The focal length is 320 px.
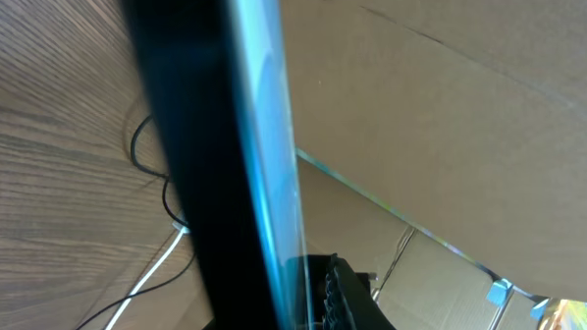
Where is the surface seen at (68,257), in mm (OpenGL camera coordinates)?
(-276, -114, -390)

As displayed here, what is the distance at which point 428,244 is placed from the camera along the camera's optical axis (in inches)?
37.17

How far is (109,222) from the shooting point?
1.383 feet

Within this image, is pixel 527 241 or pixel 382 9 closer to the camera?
pixel 382 9

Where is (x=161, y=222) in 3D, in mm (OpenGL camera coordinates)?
(-224, -98, -543)

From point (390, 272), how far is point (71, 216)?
82.5 centimetres

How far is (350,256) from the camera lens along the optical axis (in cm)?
95.3

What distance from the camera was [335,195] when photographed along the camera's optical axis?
1.003 m

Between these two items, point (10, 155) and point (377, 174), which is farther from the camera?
point (377, 174)

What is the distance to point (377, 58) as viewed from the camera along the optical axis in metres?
0.367

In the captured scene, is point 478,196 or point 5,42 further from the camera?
point 478,196

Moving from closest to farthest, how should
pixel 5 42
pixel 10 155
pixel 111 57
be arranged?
pixel 5 42 → pixel 10 155 → pixel 111 57

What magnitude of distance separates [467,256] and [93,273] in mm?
916

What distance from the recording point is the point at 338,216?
98.5cm

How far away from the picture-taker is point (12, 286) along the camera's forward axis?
34.0cm

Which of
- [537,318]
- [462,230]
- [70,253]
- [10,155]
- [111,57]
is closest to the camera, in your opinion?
[10,155]

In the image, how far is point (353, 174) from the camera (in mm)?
854

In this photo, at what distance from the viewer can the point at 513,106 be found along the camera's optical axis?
1.010ft

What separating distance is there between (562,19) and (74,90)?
385 mm

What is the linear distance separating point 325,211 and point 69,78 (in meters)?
0.808

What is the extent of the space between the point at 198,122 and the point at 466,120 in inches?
15.34

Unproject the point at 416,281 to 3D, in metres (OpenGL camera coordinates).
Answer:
(0.357, -0.337, -0.920)

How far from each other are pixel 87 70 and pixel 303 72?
0.308m
